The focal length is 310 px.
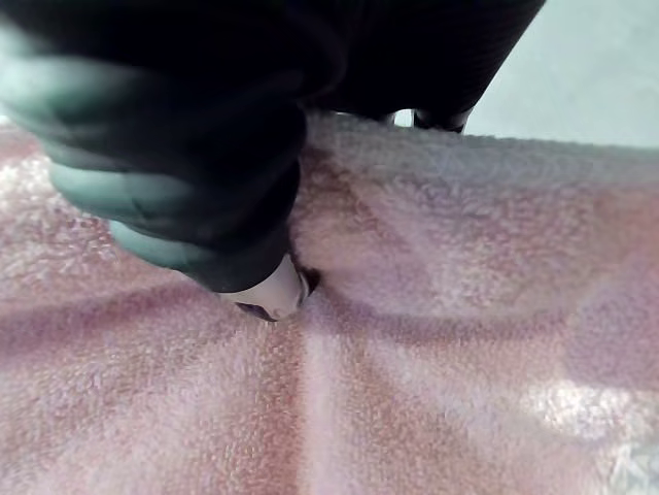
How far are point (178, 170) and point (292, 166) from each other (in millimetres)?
25

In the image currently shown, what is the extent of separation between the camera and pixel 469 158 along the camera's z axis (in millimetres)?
100

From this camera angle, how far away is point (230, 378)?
0.108 meters

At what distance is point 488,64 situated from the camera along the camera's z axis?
0.226 feet

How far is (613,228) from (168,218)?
14.5 centimetres

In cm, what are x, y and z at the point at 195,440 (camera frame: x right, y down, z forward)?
(-4.2, 6.1, 10.6)

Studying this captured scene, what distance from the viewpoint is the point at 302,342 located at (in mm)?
112

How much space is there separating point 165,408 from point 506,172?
13.9cm

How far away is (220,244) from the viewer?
0.065m

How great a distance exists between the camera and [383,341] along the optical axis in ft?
0.355

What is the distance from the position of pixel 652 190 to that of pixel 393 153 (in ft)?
0.298

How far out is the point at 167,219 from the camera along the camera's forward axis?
55 millimetres

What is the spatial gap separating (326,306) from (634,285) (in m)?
0.120

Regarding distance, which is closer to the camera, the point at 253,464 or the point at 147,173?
the point at 147,173

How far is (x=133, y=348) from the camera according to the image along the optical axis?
0.108m

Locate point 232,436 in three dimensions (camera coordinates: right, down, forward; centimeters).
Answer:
(-3.0, 6.0, 10.7)

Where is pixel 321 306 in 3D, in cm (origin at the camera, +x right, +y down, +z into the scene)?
(0.1, 1.7, 11.2)

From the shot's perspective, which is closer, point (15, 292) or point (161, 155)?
point (161, 155)

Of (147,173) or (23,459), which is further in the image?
(23,459)

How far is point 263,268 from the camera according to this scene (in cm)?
8.1

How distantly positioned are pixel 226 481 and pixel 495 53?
14.2cm
